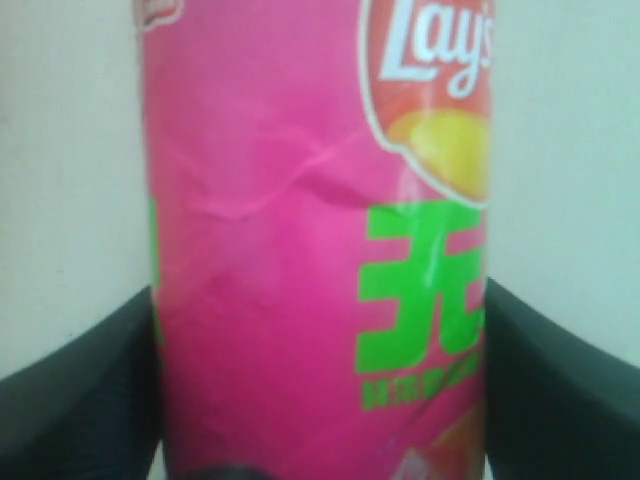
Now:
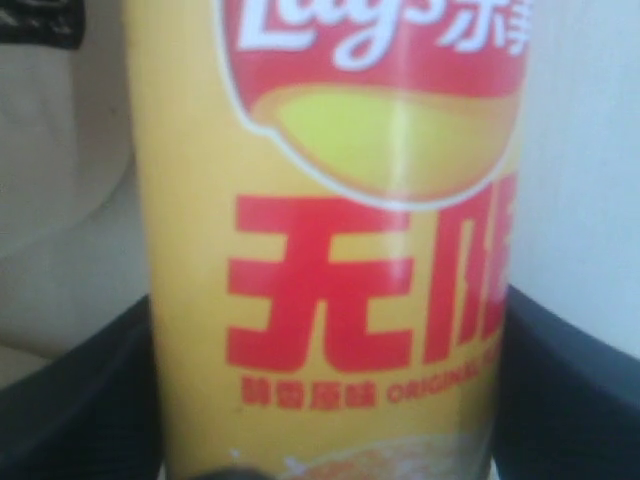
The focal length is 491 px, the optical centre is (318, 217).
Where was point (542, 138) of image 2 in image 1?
[48, 83]
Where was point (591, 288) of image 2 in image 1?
[95, 200]
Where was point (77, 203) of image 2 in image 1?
out of view
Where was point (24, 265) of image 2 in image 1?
out of view
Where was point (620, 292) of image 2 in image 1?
[116, 202]
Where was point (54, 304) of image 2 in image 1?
out of view
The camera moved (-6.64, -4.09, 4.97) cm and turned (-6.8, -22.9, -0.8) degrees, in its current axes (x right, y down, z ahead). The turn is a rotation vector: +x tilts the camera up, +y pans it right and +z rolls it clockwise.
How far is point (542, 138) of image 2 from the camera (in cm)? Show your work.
Same point in image 1: (48, 83)
Lens distortion: small
With the camera's turn undone = (48, 83) rotated by (6.8, 22.9, 0.8) degrees = (264, 36)
Parallax in x = 264 - 542 = -278 px
Pixels from centre = 264 - 318 = -54 px
Depth = (focal length * move right - pixels from centre * move ahead) / parallax = (491 * (-6.64) - (-54) * 4.97) / (-278) = (-3260.24 - (-268.38)) / (-278) = -2991.86 / (-278) = 10.8 cm
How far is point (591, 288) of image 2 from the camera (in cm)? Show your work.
Same point in image 1: (95, 200)
Lens distortion: small
With the camera's turn undone = (95, 200) rotated by (6.8, 22.9, 0.8) degrees = (305, 143)
Parallax in x = 305 - 591 = -286 px
Pixels from centre = 305 - 318 = -13 px
Depth = (focal length * move right - pixels from centre * move ahead) / parallax = (491 * (-6.64) - (-13) * 4.97) / (-286) = (-3260.24 - (-64.61)) / (-286) = -3195.63 / (-286) = 11.2 cm
